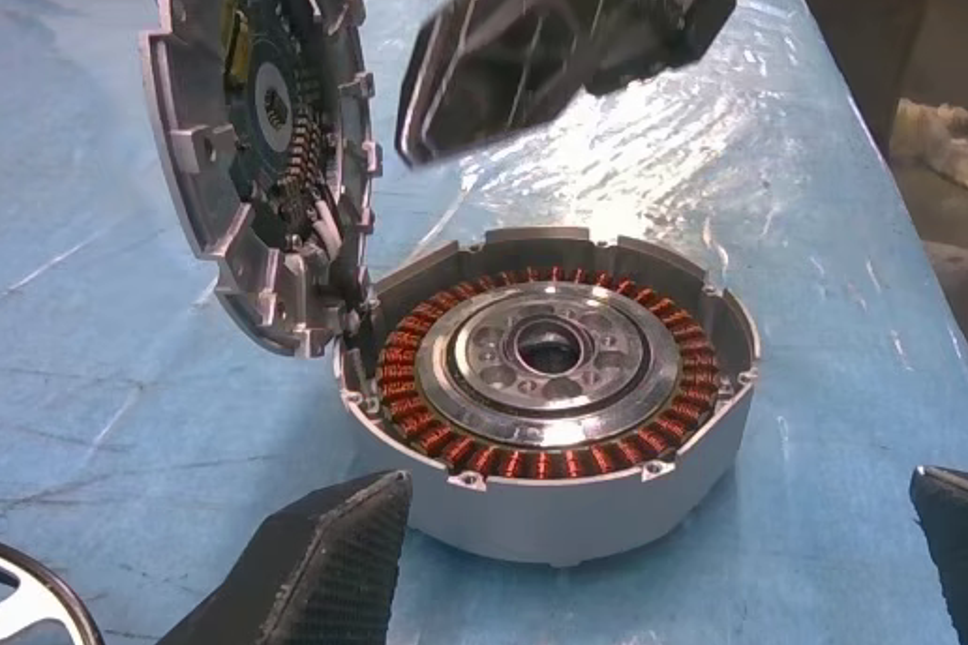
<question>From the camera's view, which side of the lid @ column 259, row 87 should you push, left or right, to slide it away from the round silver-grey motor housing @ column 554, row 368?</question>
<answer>right</answer>
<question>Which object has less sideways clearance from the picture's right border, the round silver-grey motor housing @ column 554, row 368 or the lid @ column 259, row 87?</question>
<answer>the round silver-grey motor housing</answer>
